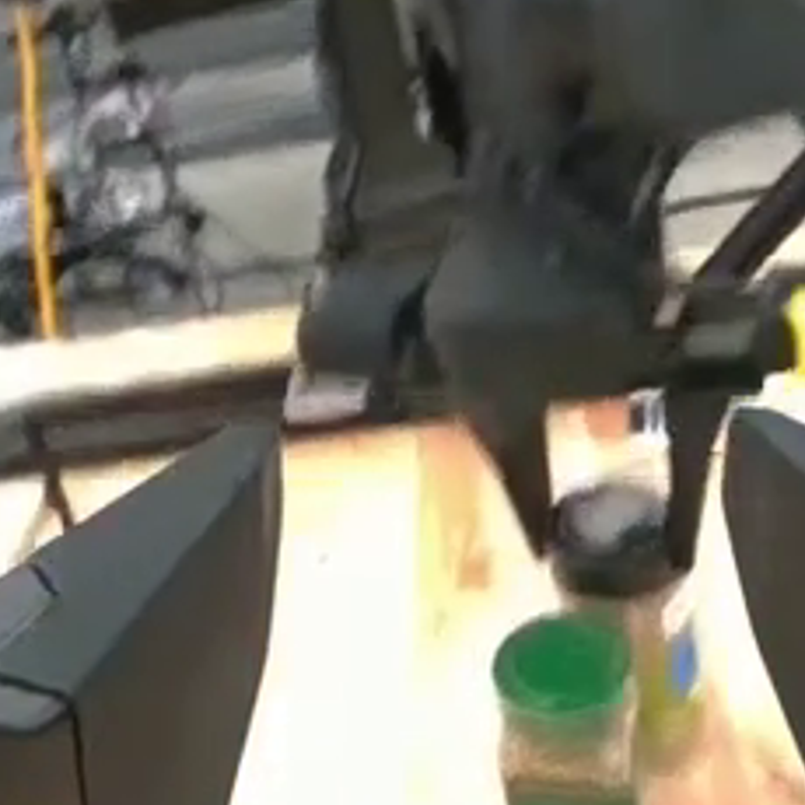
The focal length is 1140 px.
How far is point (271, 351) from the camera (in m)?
0.793
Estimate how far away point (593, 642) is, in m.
0.329
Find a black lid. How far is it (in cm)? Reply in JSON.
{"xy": [614, 565], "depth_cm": 36.5}
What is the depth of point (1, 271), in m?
2.959
